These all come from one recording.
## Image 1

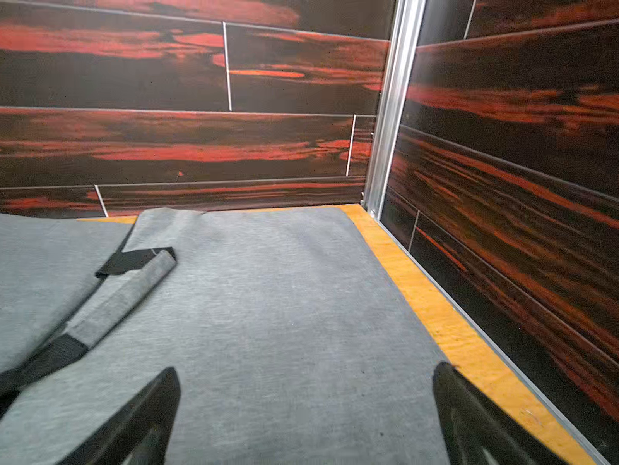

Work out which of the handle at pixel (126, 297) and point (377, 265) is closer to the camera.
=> The handle at pixel (126, 297).
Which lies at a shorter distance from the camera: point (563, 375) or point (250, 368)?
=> Point (250, 368).
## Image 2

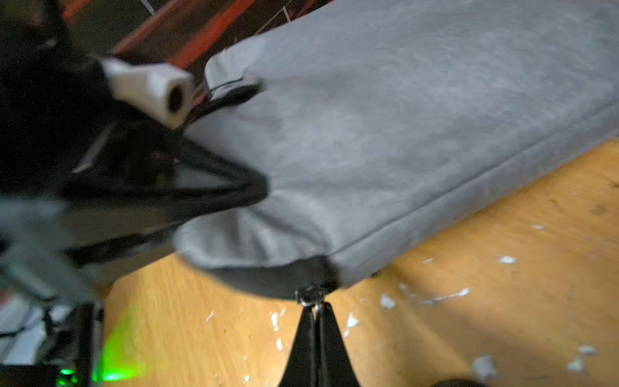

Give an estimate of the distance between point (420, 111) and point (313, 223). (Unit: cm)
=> About 7.9 centimetres.
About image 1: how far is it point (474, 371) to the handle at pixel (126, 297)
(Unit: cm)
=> About 30.4 centimetres.
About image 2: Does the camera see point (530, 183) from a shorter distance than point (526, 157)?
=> No.
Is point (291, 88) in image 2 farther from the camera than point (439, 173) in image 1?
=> No.
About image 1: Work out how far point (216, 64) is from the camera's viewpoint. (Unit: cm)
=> About 39.6 centimetres.
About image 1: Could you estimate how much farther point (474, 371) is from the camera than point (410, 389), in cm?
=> About 3.9 centimetres.
